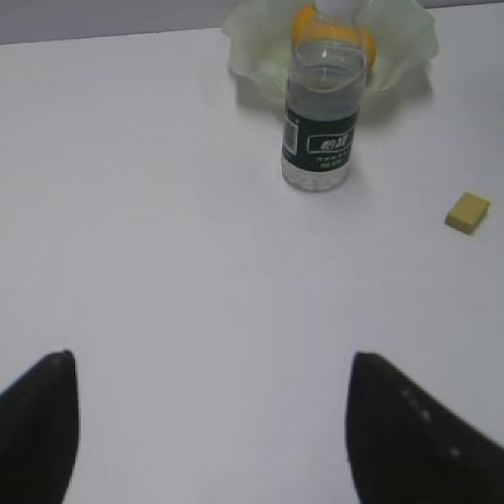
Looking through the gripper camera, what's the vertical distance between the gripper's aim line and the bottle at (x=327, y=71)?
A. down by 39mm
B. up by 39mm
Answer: B. up by 39mm
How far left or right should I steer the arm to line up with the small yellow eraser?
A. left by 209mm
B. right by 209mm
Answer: B. right by 209mm
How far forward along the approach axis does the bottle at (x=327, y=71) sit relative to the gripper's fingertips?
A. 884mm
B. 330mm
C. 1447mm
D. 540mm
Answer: B. 330mm
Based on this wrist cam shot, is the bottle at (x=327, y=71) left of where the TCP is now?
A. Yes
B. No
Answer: B. No
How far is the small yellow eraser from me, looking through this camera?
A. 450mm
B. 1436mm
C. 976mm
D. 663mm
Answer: A. 450mm
